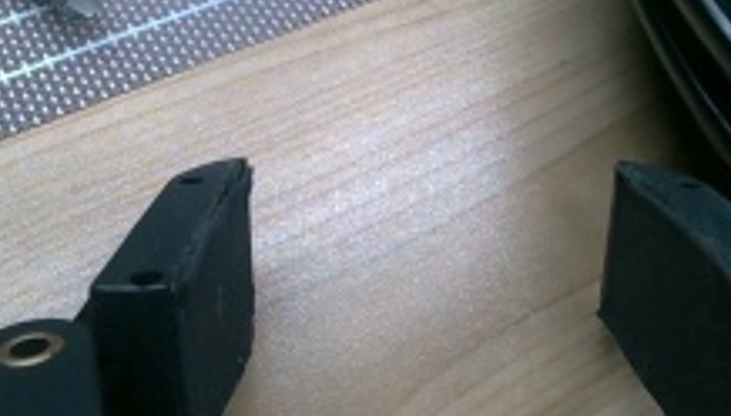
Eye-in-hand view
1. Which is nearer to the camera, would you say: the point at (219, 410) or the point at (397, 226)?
The point at (219, 410)
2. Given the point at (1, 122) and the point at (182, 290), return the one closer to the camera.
The point at (182, 290)
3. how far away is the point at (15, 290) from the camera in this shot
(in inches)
4.2 in
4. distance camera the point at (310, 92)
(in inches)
5.1 in
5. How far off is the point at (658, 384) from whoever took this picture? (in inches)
3.3 in
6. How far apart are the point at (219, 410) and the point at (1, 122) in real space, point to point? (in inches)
2.8 in
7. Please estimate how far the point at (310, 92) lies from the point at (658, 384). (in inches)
2.9 in
